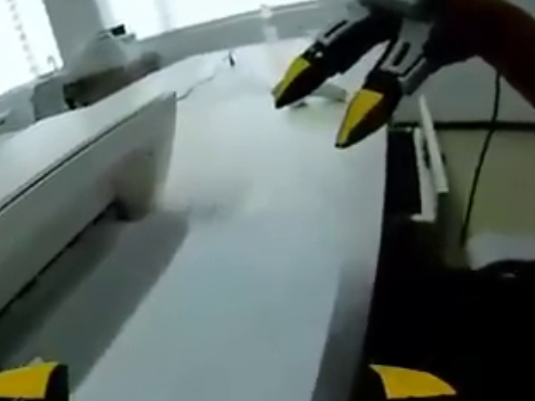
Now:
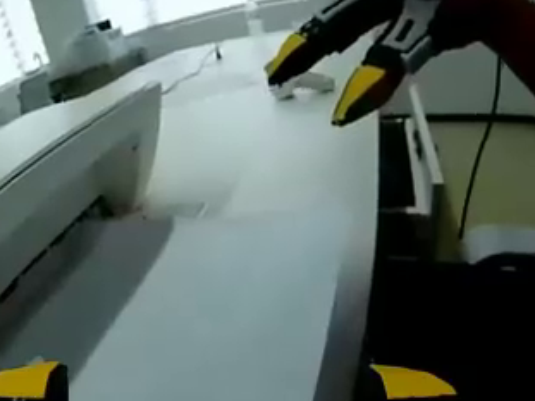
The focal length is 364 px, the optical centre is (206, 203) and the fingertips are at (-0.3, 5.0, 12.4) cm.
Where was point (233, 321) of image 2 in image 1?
[241, 320]
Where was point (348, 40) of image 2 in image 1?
[350, 60]
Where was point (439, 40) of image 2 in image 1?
[435, 59]
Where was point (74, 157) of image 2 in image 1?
[94, 163]
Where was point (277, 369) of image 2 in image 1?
[280, 365]
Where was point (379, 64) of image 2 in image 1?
[377, 88]
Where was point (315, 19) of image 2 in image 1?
[318, 43]
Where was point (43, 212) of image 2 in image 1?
[62, 214]
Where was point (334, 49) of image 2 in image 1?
[337, 70]
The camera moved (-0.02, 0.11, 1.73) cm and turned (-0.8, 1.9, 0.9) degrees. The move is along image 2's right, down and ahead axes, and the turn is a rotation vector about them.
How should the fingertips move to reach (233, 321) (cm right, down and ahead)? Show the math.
Match in image 1: (241, 320)
Lens distortion: small
Corrected for the turn = (241, 320) rotated by (0.8, -1.9, -0.9) degrees = (231, 314)
Parallax in y = 314 − 321 = -7 px, too small to triangulate
Depth by eye ≈ 21.8 cm
Right of the camera ≈ 1.7 cm
Down from the camera ≈ 7.4 cm
Offset = (right, down, depth) − fingertips = (1.7, 7.4, 21.8) − (-0.3, 5.0, 12.4) = (2.0, 2.4, 9.4) cm
If I closed now, would that point be between the fingertips? no
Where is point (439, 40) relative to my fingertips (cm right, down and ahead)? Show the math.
Match in image 1: (435, 59)
Lens distortion: too large to triangulate
Depth by eye ≈ 19.3 cm
Right of the camera ≈ 15.9 cm
Down from the camera ≈ -11.1 cm
Offset = (right, down, depth) − fingertips = (15.9, -11.1, 19.3) − (-0.3, 5.0, 12.4) = (16.2, -16.1, 6.9) cm
If I closed now, would that point be between the fingertips? no
